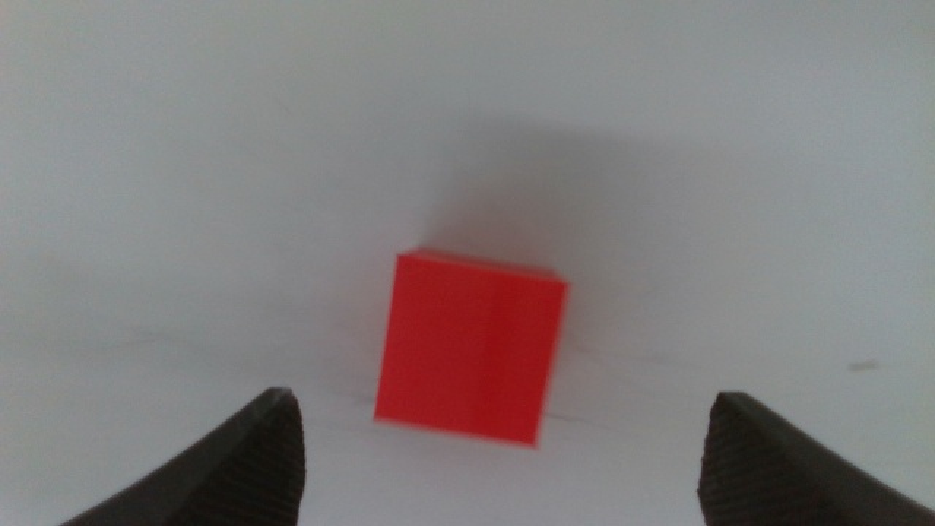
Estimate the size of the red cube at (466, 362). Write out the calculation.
Real size ≈ 4.8 cm
Edge pixels: (454, 432), (484, 262)
Size in the image = √((484 − 454)² + (432 − 262)²) = 173 px
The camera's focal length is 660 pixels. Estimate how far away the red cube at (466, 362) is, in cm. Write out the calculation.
Depth = focal length × real size / size in the image = 660 × 4.8 / 173 = 18.3 cm
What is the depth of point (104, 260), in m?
0.252
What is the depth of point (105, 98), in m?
0.246
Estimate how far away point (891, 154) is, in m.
0.237
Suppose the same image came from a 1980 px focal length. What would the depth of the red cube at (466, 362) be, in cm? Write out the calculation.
Depth = focal length × real size / size in the image = 1980 × 4.8 / 173 = 54.9 cm
